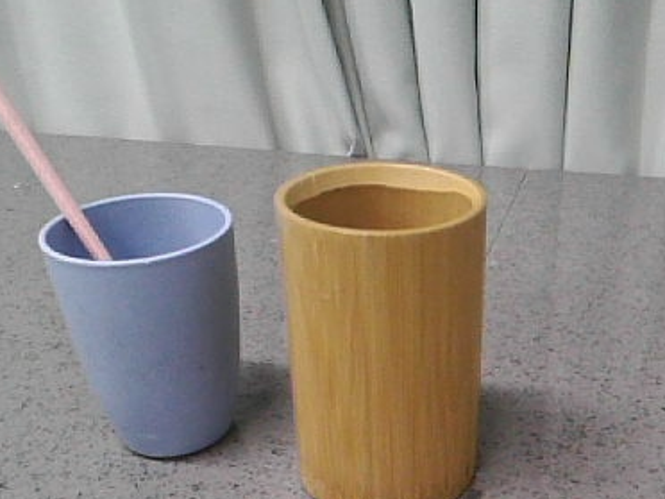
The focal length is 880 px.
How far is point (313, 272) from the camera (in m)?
0.320
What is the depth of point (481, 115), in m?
0.765
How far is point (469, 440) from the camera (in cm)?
37.7
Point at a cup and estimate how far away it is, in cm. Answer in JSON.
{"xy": [151, 313], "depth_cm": 36.0}
